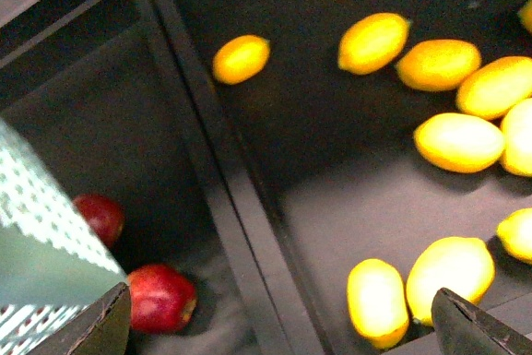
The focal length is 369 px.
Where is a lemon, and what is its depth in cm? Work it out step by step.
Position in the image: (450, 278)
Opposite edges: (406, 296), (490, 255)
Apparent size = sqrt((490 - 406)**2 + (296 - 255)**2) = 93 px
Physical size ~ 8.0 cm
Depth = focal length * physical size / apparent size = 369 * 8.0 / 93 = 31.7 cm
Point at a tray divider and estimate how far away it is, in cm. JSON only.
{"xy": [236, 201], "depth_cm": 41.4}
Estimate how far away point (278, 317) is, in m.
0.357
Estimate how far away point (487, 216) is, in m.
0.369
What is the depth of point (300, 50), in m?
0.527
